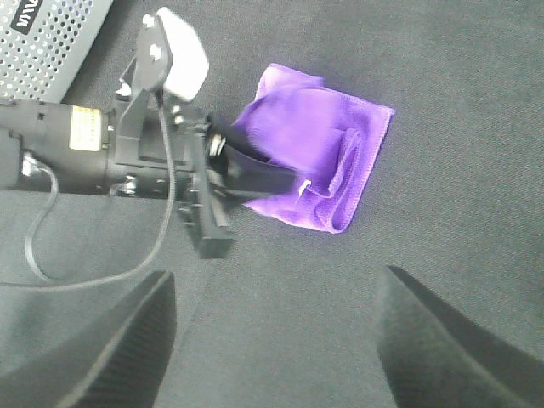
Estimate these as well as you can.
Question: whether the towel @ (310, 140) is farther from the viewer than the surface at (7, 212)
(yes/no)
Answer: no

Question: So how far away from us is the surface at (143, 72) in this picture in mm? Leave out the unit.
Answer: 274

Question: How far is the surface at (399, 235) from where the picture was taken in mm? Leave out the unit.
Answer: 389

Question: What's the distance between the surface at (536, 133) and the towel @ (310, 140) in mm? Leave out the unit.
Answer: 194

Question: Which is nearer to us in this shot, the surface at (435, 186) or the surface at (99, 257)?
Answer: surface at (435, 186)

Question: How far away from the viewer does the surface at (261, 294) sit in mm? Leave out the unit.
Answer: 419

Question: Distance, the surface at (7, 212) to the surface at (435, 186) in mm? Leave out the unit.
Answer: 502

